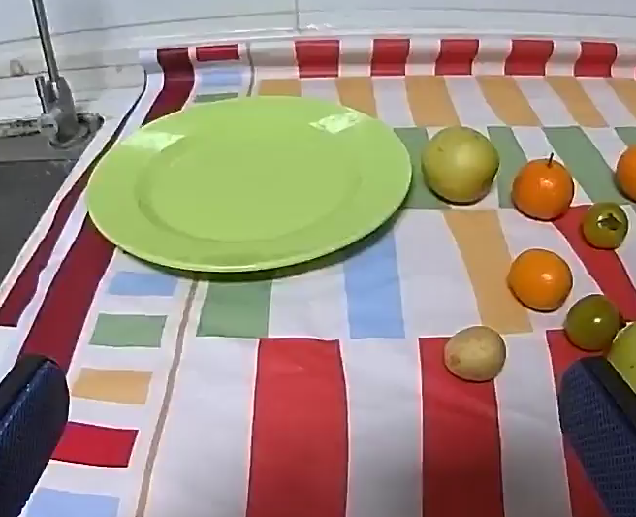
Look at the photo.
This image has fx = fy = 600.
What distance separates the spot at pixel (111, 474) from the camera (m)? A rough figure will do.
0.24 m.

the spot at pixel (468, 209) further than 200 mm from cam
Yes.

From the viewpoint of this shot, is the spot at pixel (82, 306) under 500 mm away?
Yes.

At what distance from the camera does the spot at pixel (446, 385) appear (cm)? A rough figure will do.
28 cm.

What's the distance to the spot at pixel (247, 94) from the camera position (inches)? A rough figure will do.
21 in.

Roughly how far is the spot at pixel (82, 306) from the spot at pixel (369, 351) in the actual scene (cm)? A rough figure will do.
16 cm.

